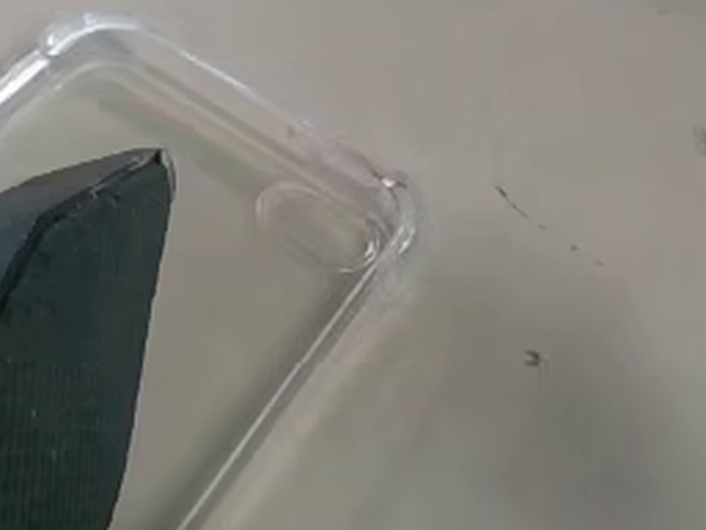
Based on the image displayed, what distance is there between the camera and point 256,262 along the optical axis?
0.142 m

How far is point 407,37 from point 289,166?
0.034m

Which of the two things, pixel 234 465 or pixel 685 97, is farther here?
pixel 685 97

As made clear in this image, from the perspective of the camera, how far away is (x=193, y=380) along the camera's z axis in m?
0.131

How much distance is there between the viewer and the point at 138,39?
157 millimetres

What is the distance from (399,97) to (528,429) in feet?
0.178

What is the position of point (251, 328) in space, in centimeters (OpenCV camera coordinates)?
(-1.2, 0.7, 13.7)

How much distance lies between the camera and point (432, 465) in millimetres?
131

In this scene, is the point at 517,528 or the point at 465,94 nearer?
the point at 517,528

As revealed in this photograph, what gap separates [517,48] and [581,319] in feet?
0.167

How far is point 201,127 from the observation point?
15.2 cm

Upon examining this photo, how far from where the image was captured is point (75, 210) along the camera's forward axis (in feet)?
0.267

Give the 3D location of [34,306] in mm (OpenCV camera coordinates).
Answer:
(-21, 3, 74)

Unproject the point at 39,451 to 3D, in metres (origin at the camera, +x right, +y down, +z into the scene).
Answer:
(-0.020, 0.012, 0.074)

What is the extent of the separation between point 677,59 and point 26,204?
13.1 centimetres

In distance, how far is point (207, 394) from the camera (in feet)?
0.429

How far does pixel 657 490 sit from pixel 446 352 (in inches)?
1.22

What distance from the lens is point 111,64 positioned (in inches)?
6.07

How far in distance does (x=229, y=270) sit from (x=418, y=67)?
48mm

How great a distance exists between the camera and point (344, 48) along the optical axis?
165 millimetres
